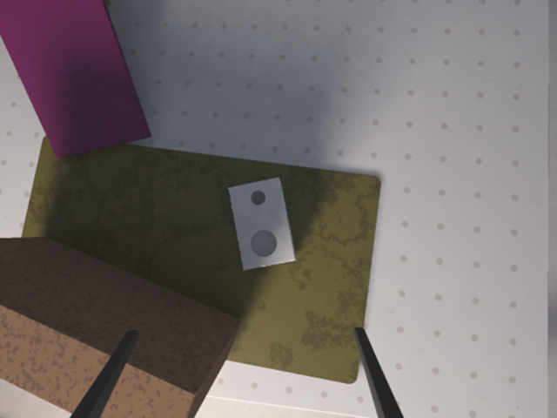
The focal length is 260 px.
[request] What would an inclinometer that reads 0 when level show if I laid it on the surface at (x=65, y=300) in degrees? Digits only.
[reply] 90
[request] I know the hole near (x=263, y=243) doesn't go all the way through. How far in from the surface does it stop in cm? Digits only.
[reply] 1.2
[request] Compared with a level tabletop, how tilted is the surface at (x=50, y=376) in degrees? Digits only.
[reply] 0
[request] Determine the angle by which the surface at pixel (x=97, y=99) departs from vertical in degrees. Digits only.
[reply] 68
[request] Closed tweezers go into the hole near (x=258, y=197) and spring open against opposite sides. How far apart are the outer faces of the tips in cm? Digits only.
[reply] 1.3
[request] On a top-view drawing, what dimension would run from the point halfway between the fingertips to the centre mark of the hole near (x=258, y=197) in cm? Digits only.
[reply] 7.6
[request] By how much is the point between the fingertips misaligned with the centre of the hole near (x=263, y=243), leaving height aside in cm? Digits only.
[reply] 3.5
